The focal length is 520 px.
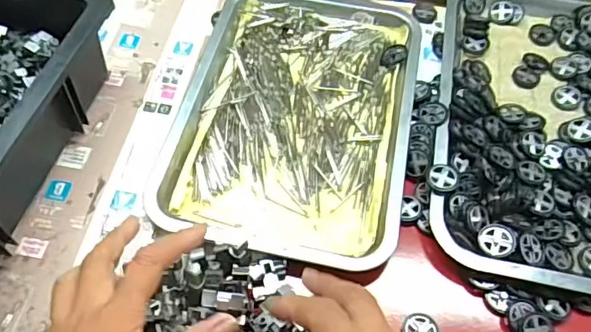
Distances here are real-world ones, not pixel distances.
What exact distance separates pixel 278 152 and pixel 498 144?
0.200 m

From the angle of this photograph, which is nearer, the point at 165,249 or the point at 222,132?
the point at 165,249

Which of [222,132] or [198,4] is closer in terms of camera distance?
[222,132]

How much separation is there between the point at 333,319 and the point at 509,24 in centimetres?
43.3

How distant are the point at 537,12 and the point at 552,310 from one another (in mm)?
345

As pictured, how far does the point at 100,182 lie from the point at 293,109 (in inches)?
7.57

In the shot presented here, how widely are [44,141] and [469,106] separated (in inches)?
15.19

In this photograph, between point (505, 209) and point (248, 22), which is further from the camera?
point (248, 22)

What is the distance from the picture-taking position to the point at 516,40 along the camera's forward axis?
1.881 feet

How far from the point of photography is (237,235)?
1.418ft

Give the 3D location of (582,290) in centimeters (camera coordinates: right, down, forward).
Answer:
(22.3, 9.7, 41.1)

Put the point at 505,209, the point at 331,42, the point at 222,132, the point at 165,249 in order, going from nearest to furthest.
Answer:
the point at 165,249, the point at 505,209, the point at 222,132, the point at 331,42

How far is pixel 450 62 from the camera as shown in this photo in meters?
0.528

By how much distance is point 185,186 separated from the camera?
0.456 m

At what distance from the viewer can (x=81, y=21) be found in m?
0.445

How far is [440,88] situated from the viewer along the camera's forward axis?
1.673ft

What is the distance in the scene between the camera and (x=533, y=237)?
427 mm

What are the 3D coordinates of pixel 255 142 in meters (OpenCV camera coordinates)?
(-0.037, -0.022, 0.489)

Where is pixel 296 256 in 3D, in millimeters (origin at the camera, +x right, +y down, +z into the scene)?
(1, 71, 412)

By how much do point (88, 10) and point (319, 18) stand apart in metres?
0.240

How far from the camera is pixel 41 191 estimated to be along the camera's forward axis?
45.7 centimetres

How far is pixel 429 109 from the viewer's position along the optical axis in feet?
1.629

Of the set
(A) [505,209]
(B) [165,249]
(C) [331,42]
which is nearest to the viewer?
(B) [165,249]
